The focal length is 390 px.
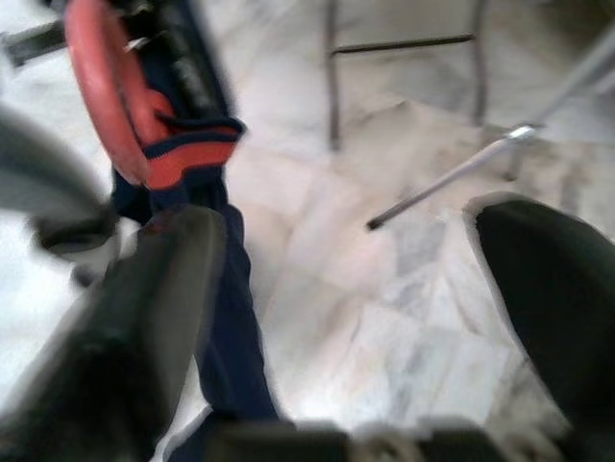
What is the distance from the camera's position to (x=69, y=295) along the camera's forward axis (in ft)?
2.515

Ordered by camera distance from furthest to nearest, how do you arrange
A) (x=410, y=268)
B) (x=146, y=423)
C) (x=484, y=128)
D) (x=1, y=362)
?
(x=484, y=128)
(x=410, y=268)
(x=1, y=362)
(x=146, y=423)

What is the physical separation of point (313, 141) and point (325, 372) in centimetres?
55.8

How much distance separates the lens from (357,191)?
0.971 metres

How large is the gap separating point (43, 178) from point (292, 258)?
57.3cm

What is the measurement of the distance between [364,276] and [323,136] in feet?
1.242

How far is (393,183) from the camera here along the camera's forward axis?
99.3 centimetres

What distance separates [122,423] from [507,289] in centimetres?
8.2

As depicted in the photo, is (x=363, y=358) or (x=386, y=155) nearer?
(x=363, y=358)

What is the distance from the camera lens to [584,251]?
68mm

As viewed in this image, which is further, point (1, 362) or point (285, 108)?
point (285, 108)

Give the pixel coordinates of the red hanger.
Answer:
(101, 87)

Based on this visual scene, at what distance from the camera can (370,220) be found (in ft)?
3.104

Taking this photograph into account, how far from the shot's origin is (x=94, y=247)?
19.70 inches

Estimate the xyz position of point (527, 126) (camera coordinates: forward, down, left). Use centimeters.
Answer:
(71.9, -18.5, -41.1)

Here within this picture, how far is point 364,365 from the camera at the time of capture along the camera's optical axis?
2.735 ft

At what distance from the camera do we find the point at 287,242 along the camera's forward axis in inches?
35.56

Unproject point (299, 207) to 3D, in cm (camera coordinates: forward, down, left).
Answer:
(93.4, -4.4, 1.9)
